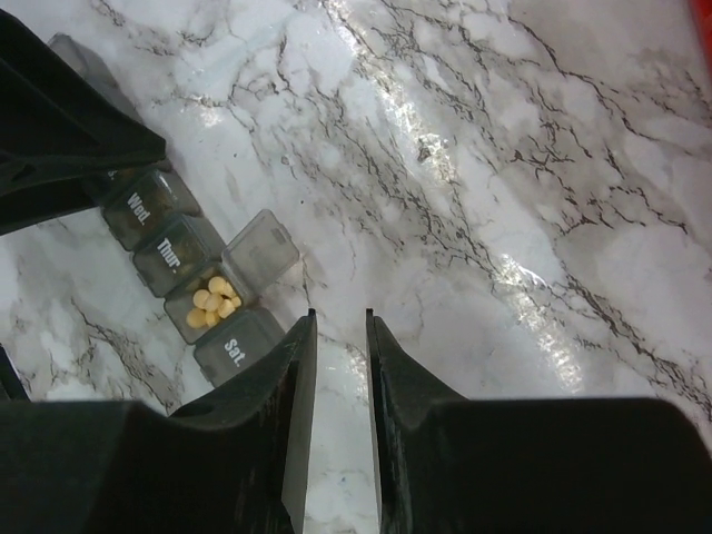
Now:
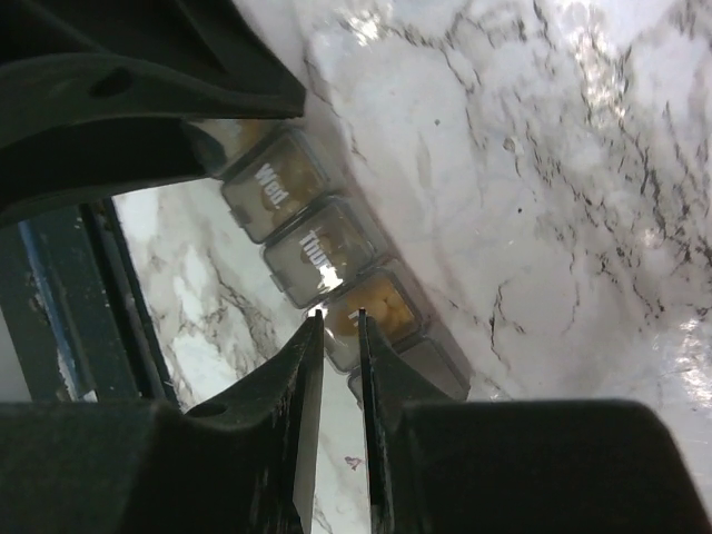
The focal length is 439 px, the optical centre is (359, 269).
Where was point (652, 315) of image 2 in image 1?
[398, 249]
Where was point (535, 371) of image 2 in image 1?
[342, 312]
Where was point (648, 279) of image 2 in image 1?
[389, 226]
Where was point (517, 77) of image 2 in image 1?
[279, 116]
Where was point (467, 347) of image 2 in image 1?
[293, 311]
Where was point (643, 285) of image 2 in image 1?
[388, 230]
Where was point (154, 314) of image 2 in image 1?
[23, 376]
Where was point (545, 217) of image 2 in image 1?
[319, 202]
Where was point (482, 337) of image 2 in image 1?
[301, 300]
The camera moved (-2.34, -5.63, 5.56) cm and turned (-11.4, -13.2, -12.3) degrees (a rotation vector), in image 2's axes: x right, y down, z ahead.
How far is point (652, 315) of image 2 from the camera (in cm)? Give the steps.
In image 1: (398, 249)
Lens distortion: small
Without the rotation = (398, 249) rotated by (11.4, 13.2, 12.3) degrees = (520, 178)
Disparity in y = 178 − 315 = -137 px
Pixels from centre = 178 − 269 = -91 px
Depth = (focal length × move down − pixels from centre × move ahead) / disparity = (439 × (-5.63) − (-91) × 5.56) / (-137) = (-2471.57 − (-505.96)) / (-137) = -1965.61 / (-137) = 14.3 cm
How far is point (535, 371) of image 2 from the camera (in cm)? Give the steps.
In image 1: (342, 312)
Lens distortion: small
Without the rotation = (342, 312) rotated by (11.4, 13.2, 12.3) degrees = (444, 231)
Disparity in y = 231 − 371 = -140 px
Pixels from centre = 231 − 269 = -38 px
Depth = (focal length × move down − pixels from centre × move ahead) / disparity = (439 × (-5.63) − (-38) × 5.56) / (-140) = (-2471.57 − (-211.28)) / (-140) = -2260.29 / (-140) = 16.1 cm
